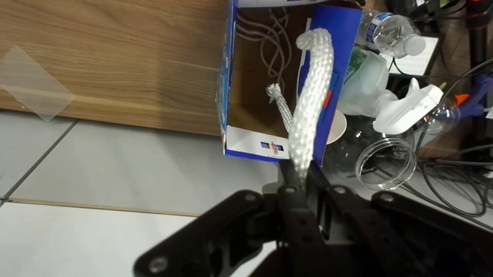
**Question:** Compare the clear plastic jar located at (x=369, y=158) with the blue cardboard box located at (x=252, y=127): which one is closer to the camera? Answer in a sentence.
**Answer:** For the clear plastic jar located at (x=369, y=158) versus the blue cardboard box located at (x=252, y=127), closer to the camera is the blue cardboard box.

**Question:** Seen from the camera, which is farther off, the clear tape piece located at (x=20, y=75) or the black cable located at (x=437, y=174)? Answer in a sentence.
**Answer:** Measured from the camera, the farther of the clear tape piece located at (x=20, y=75) and the black cable located at (x=437, y=174) is the black cable.

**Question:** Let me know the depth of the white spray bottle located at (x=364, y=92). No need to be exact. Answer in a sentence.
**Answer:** In camera coordinates, the white spray bottle located at (x=364, y=92) has a depth of 50 cm.

